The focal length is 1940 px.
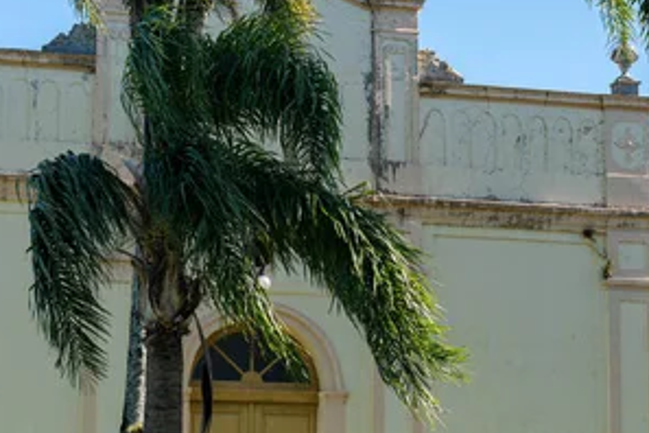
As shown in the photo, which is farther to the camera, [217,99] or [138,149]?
[138,149]

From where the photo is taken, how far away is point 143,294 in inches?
561

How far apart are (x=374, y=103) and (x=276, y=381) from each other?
2.85m

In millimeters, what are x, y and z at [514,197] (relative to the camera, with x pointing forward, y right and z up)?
(18993, 1866, 182)

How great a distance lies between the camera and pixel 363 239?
13.8m

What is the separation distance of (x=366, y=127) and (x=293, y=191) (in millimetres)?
5062

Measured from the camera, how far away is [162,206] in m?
13.3

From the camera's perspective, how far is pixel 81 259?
13.2 meters

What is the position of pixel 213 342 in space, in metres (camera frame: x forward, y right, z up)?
(18.43, -1.05, -1.19)

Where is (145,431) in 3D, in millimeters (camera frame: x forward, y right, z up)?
(13999, -1280, -1539)

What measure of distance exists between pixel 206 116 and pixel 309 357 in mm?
5141

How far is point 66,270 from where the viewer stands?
1314cm

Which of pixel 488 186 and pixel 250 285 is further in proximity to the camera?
pixel 488 186

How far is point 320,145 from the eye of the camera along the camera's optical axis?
13.9 metres

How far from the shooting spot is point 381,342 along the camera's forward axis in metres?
13.7

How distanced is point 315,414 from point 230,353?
1000mm

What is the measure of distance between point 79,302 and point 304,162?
196cm

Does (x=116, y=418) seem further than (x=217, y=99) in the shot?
Yes

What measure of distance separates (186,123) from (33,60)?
471cm

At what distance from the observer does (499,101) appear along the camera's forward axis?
19.2m

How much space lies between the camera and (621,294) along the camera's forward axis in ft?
62.4
